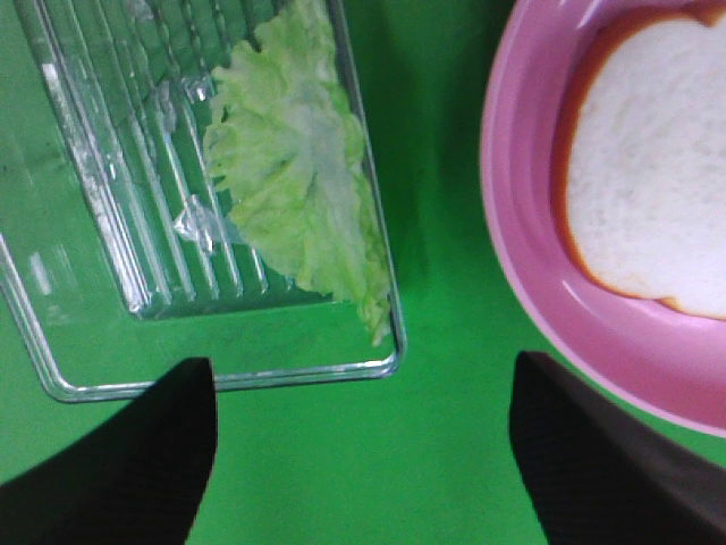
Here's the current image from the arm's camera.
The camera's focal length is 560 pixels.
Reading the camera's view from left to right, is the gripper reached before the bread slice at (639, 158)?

yes

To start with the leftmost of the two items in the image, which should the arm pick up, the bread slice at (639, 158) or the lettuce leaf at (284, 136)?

the lettuce leaf

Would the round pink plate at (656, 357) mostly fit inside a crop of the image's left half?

no

